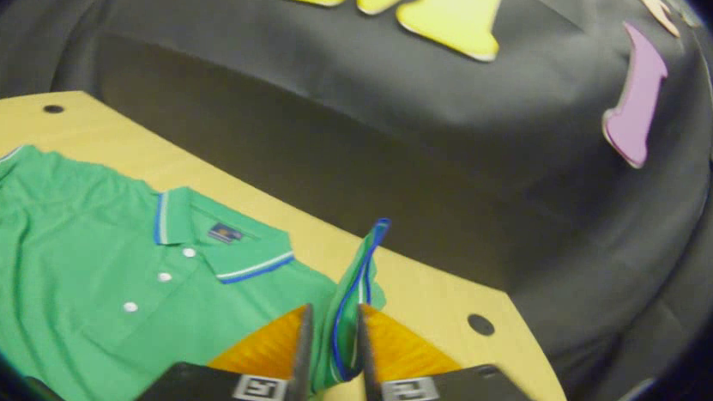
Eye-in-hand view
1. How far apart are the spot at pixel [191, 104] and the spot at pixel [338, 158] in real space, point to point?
26.9 cm.
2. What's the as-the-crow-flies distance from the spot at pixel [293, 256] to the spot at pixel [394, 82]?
28.4 cm.
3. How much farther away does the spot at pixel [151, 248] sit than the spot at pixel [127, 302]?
5.9 cm.
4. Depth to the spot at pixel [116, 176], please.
24.8 cm.
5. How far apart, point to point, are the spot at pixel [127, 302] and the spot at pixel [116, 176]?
20.9 cm.
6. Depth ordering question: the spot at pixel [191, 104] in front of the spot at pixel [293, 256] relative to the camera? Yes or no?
No.
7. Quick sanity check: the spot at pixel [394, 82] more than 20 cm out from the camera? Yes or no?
Yes.
